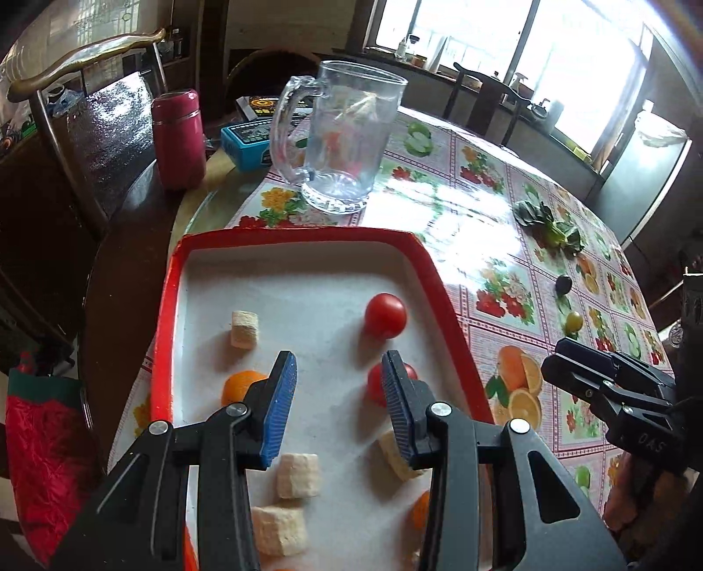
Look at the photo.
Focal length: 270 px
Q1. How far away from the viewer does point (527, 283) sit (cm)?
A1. 28.2 centimeters, roughly.

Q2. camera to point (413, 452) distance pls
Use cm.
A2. I'd estimate 6.5 centimeters.

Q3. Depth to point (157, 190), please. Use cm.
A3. It's roughly 30.9 centimeters from the lens.

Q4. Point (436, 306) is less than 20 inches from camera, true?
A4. Yes

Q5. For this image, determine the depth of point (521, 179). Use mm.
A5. It's 405 millimeters away.

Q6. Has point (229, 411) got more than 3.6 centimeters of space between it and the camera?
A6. Yes

